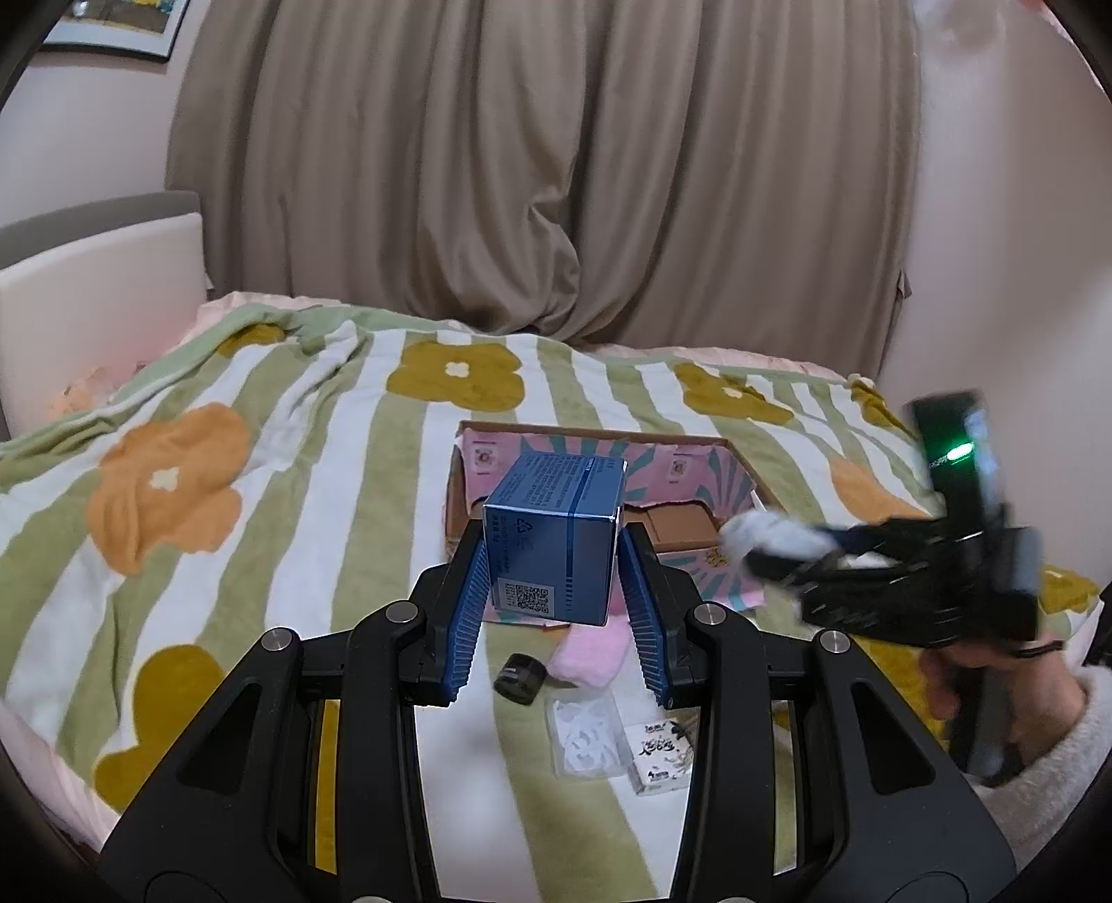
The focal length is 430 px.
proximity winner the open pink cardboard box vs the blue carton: The blue carton.
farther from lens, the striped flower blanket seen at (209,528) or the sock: The striped flower blanket.
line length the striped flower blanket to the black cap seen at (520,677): 15 in.
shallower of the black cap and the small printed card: The small printed card.
